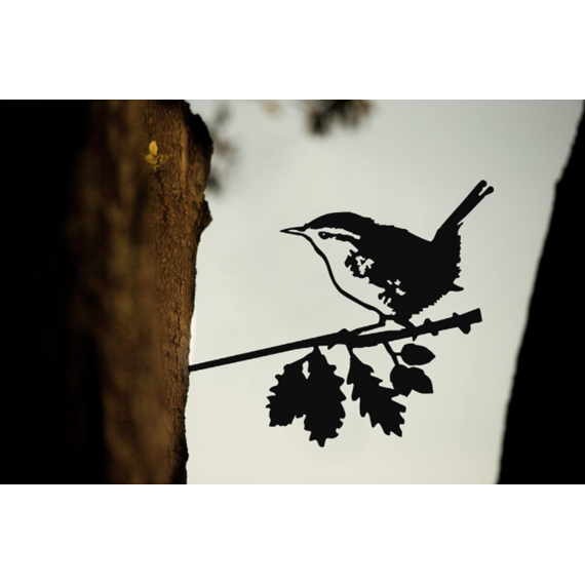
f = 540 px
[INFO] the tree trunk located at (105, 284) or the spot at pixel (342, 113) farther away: the spot at pixel (342, 113)
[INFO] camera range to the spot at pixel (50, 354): 14.7 in
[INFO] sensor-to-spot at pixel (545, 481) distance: 15.0 in
